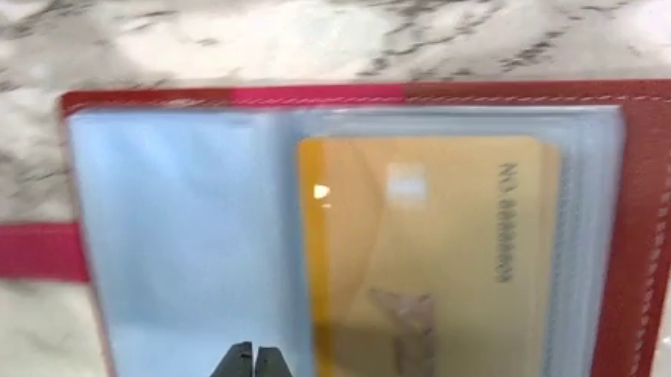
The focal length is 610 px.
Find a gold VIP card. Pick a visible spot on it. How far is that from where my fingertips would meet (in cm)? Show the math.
Where the fingertips would meet: at (257, 360), depth ≈ 14.9 cm
Gold VIP card: at (429, 230), depth ≈ 12.9 cm
Forward = object depth − fingertip depth = 12.9 − 14.9 = -2.0 cm
Right of the fingertips ≈ 3.7 cm
Down from the fingertips ≈ -3.0 cm
Total distance = √(forward² + right² + down²) = √((-2.0)² + 3.7² + (-3.0)²) = 5.2 cm
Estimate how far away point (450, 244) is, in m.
0.128
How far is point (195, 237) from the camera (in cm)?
16.6
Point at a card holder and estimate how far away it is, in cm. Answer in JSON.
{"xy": [189, 234], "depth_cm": 16.7}
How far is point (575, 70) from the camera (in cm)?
12.3
